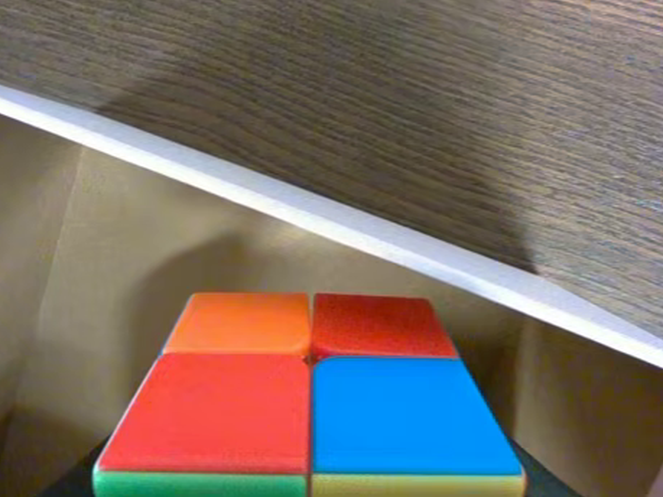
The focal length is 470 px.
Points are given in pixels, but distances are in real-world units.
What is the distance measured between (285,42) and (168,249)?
9.3cm

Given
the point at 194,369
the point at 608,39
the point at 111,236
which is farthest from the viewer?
the point at 111,236

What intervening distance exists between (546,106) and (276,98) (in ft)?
0.322

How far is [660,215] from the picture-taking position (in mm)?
171

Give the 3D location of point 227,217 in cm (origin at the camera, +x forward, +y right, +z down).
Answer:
(18.3, -4.1, -1.2)

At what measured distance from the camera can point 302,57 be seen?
0.574 feet

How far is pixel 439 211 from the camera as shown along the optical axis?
0.177 metres

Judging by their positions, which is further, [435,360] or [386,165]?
[386,165]

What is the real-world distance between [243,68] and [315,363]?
13.3cm

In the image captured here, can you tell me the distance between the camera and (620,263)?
0.570 feet

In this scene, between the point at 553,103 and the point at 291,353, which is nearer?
the point at 291,353

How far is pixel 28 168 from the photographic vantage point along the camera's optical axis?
0.535ft

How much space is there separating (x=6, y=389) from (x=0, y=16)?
0.512 ft

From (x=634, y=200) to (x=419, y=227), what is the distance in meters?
0.076

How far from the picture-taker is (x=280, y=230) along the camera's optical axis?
18.2 centimetres

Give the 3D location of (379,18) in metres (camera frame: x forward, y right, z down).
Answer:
(0.171, 0.017, -0.084)

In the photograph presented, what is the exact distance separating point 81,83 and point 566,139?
188 mm

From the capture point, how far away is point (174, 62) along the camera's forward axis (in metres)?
0.179

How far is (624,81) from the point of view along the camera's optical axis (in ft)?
0.547

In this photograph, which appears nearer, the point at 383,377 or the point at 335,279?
the point at 383,377

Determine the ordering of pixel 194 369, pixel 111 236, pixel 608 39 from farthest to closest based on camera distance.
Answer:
pixel 111 236, pixel 608 39, pixel 194 369

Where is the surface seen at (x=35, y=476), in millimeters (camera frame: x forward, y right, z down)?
(206, -135, 103)

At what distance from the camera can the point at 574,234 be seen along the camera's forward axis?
0.174 meters
